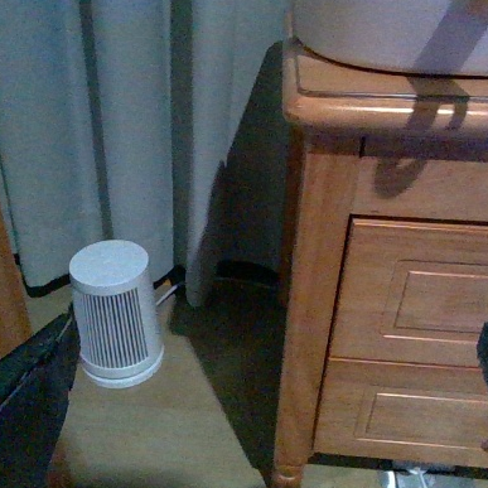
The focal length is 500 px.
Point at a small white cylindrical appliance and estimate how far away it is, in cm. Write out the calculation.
Pixel: (116, 313)
Edges: (106, 241), (127, 387)
Span in the image = √((127 − 106)² + (387 − 241)²) = 148 px
Actual span ≈ 22.9 cm
Depth = focal length × actual span ÷ span in the image = 500 × 22.9 ÷ 148 = 77.4 cm
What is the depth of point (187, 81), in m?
0.724
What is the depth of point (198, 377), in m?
0.789
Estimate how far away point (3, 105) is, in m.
0.725
